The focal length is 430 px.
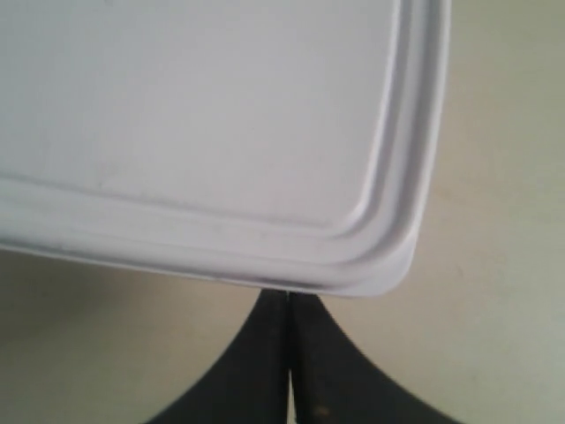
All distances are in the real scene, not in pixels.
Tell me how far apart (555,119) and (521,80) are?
0.022 metres

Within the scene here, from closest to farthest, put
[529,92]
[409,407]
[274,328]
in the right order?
1. [409,407]
2. [274,328]
3. [529,92]

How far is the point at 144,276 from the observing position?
0.164 m

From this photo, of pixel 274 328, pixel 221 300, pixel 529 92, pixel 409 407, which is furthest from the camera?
pixel 529 92

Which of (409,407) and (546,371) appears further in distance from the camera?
(546,371)

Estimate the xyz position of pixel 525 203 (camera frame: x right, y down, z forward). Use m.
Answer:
(0.100, 0.004, 0.180)

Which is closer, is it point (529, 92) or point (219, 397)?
point (219, 397)

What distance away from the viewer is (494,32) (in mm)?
198

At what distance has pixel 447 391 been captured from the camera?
161 mm

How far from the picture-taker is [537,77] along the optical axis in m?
0.194

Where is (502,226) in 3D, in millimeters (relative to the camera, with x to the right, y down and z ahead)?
(89, 13, 177)

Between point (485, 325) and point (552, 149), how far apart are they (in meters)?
0.080

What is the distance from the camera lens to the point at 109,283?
0.535 feet

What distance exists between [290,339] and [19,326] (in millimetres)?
112

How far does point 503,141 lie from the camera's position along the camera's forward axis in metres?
0.186

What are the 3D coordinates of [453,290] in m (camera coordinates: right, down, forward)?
(0.067, 0.037, 0.170)

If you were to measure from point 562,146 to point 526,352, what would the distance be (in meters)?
0.087

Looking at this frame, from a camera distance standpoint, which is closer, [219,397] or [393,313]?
[219,397]

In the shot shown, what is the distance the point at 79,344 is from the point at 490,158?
0.176 m

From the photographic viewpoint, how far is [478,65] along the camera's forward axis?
19.3 centimetres

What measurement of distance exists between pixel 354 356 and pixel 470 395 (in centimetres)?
10.8

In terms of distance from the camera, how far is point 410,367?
162 mm

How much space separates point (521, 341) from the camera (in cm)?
16.7
